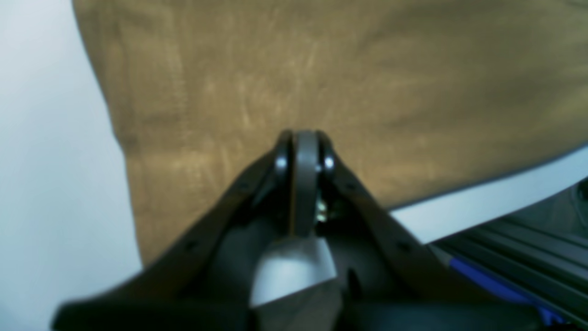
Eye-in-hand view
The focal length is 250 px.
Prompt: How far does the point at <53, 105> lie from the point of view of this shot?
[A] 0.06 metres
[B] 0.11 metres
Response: B

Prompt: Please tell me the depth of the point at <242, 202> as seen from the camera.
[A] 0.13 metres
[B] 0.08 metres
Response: B

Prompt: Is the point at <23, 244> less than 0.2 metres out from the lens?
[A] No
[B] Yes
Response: B

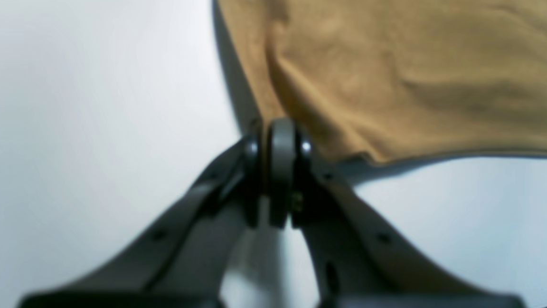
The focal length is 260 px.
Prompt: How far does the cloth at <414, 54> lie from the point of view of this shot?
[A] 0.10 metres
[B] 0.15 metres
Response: B

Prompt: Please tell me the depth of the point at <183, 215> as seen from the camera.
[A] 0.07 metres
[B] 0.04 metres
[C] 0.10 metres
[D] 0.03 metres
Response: A

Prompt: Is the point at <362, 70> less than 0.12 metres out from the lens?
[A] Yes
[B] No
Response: B

